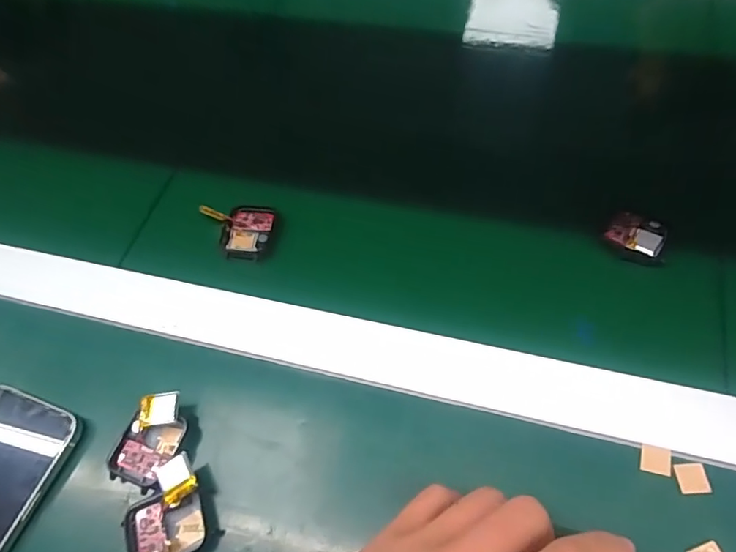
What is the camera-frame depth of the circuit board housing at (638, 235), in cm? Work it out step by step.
Edges: (605, 228), (664, 248)
True size across the line of sight ~ 4.2 cm
Size in the image = sqrt((664 - 605)**2 + (248 - 228)**2) = 62 px
Focal length ~ 510 px
Distance = focal length * true size / size in the image = 510 * 4.2 / 62 = 34.5 cm
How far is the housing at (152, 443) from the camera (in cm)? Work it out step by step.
Edges: (178, 391), (127, 482)
True size across the line of sight ~ 6.0 cm
Size in the image = sqrt((178 - 127)**2 + (482 - 391)**2) = 104 px
Distance = focal length * true size / size in the image = 510 * 6.0 / 104 = 29.4 cm
